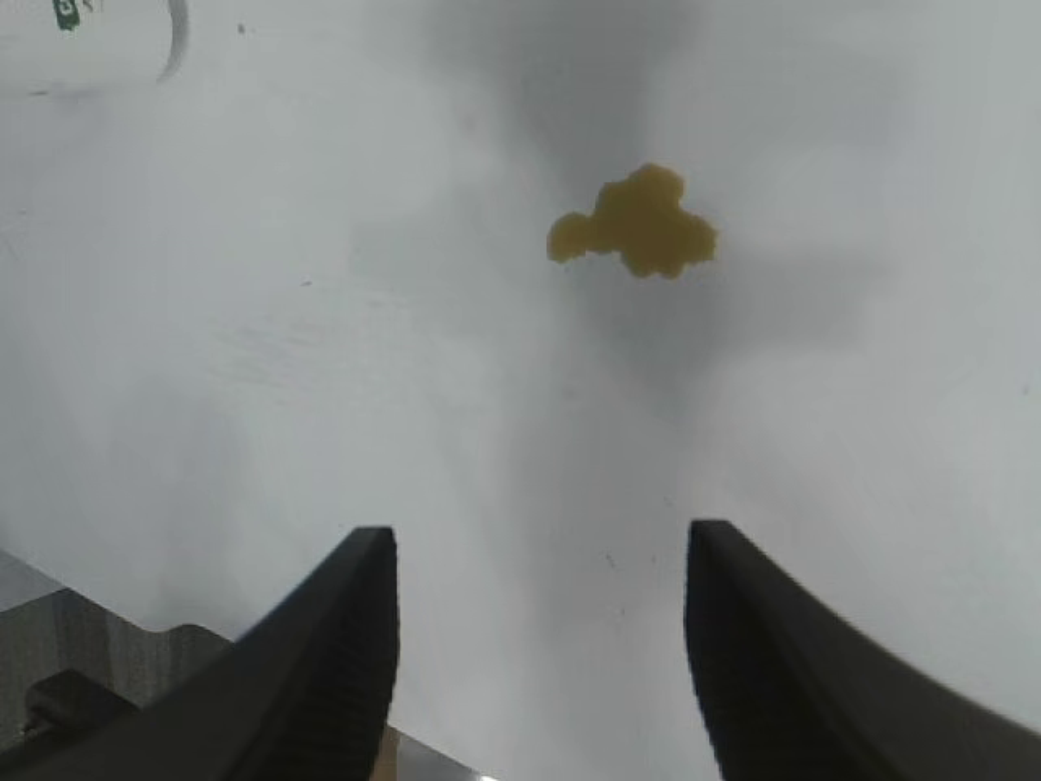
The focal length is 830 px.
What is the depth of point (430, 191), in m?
0.347
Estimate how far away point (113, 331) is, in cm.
46.0
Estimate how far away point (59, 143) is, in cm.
46.9
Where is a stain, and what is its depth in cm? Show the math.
Pixel: (638, 220)
Edges: (602, 187), (649, 275)
Apparent span = sqrt((649 - 602)^2 + (275 - 187)^2) = 100 px
True span: about 3.7 cm
Depth = focal length * true span / apparent span = 830 * 3.7 / 100 = 30.7 cm
